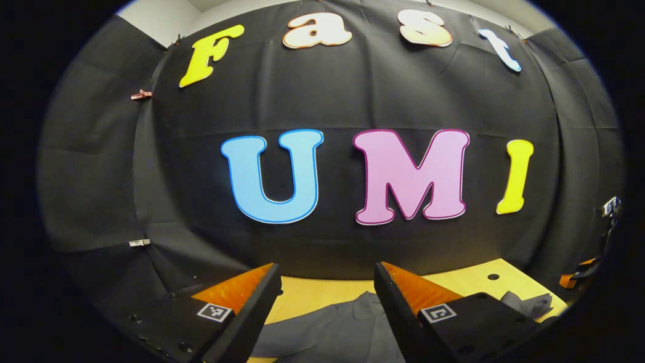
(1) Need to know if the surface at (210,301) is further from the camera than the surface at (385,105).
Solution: No.
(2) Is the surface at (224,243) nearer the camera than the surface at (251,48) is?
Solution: No.
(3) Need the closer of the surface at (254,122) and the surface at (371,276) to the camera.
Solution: The surface at (254,122).
